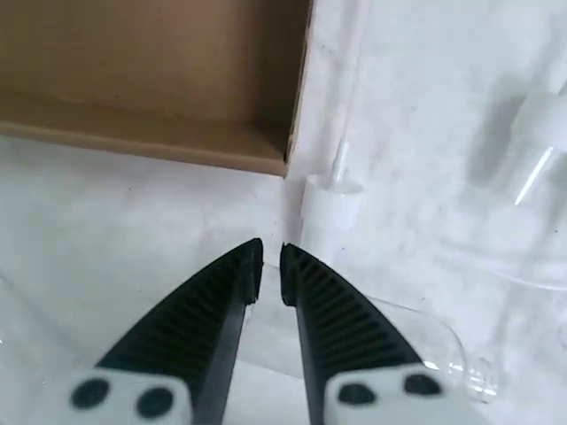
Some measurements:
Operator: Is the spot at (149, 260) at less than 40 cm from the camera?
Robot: Yes
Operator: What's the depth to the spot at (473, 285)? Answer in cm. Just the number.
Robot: 18.0
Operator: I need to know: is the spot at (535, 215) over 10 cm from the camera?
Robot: Yes
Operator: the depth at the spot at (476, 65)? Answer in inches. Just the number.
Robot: 6.0
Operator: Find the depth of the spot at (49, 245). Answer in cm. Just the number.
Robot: 19.0
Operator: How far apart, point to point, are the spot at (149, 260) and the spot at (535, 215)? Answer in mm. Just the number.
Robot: 172
